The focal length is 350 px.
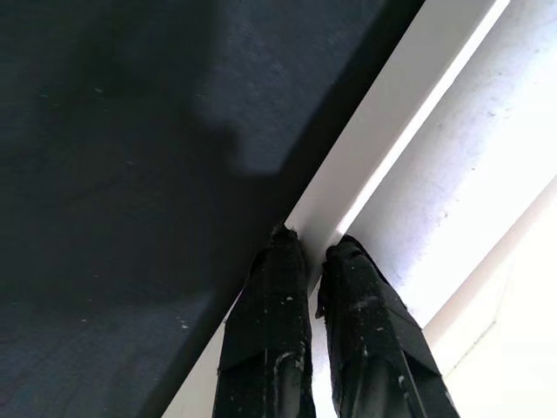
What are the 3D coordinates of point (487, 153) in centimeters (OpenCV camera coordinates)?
(5.8, -1.5, 9.8)

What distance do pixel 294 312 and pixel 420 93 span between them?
5.4 cm

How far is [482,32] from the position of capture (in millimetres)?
74

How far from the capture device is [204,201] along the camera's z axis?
0.404ft

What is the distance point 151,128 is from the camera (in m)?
0.113

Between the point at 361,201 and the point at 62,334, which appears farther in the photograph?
the point at 62,334

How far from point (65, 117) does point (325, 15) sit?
0.291 ft

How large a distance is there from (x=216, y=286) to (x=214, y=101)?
0.217ft

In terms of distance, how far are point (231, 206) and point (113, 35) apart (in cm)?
6.4

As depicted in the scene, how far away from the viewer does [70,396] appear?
0.420 ft

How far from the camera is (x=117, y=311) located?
12.6 cm

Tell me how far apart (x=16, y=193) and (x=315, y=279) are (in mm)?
95

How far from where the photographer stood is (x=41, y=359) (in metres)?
0.122

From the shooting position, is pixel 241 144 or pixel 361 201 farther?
pixel 241 144

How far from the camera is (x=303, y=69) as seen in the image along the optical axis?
12.0cm

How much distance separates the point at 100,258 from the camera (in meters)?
0.120

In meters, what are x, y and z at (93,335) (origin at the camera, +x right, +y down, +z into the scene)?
(-0.066, 0.046, 0.126)

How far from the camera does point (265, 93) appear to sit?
0.391 feet

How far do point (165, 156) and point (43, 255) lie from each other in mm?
51

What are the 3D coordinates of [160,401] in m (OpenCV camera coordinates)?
(-0.047, 0.077, 0.140)

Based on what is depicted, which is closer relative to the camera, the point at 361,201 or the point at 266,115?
the point at 361,201
